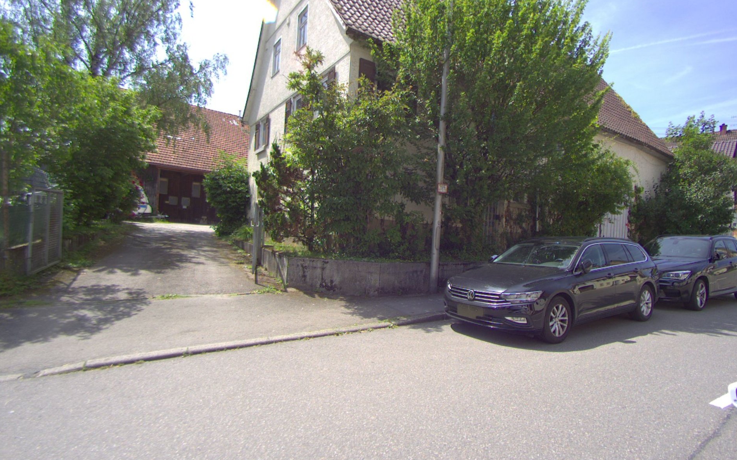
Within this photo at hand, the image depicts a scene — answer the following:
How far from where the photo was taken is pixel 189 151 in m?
32.0

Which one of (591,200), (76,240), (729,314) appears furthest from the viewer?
(591,200)

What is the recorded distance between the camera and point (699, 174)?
18.6 m

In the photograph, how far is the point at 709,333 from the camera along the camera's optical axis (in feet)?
19.2

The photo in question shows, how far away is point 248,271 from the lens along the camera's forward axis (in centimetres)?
936

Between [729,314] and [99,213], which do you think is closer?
[729,314]

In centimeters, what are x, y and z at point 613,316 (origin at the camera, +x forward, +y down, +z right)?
(698, 153, 449)

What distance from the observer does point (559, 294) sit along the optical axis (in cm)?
555

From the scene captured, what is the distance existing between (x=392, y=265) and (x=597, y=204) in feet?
23.8

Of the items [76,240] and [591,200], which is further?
[591,200]

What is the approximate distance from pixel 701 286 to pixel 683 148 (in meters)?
13.7

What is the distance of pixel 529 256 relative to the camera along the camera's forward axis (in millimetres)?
7557

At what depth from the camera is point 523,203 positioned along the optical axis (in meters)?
12.1

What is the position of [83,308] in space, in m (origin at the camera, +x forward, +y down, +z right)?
(6.01, 1.17, -4.40)

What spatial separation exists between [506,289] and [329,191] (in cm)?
439

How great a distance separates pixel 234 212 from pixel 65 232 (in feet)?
22.0

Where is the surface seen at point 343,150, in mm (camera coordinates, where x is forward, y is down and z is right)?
(8043, -1596, -520)

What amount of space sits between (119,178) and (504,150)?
1094 cm

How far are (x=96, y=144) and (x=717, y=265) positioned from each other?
15.5m

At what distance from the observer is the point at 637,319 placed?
22.1 feet

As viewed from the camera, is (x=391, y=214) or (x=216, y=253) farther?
(x=216, y=253)

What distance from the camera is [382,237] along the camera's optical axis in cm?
993

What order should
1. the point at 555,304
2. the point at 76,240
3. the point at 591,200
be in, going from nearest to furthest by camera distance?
the point at 555,304 → the point at 76,240 → the point at 591,200
